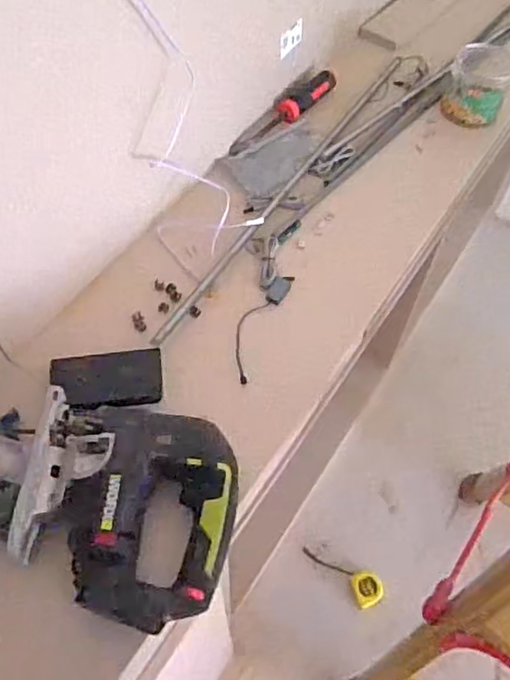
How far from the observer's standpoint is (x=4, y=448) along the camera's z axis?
0.654m

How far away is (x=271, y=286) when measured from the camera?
0.800m

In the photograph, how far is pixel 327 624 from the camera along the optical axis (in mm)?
1491

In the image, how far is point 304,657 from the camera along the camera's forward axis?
58.49 inches

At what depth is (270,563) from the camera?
5.052ft

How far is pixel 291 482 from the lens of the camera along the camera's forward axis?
1.558 m

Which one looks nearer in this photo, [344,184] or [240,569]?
[344,184]

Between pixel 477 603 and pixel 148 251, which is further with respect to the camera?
pixel 477 603

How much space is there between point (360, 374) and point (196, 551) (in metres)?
1.092

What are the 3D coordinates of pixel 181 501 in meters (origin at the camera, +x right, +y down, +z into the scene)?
(-0.072, 0.158, 0.611)

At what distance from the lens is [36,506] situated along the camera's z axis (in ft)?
1.958

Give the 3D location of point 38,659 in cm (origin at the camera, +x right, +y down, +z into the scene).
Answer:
(-24.1, 35.5, 69.9)

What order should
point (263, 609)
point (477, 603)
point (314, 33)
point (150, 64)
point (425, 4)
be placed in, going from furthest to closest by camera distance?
point (263, 609) → point (425, 4) → point (314, 33) → point (477, 603) → point (150, 64)

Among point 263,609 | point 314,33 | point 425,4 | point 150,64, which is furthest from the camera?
point 263,609

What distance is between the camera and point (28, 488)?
593 mm

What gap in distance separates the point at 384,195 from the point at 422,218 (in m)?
0.070

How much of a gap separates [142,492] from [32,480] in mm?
107

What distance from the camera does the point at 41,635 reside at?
27.81 inches

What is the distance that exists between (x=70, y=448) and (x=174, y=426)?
0.358ft

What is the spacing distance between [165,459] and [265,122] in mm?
622

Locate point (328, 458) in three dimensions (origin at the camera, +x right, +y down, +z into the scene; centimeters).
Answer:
(18.8, 30.2, 158.6)

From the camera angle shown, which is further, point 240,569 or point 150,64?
point 240,569

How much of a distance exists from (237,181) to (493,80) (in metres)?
0.466
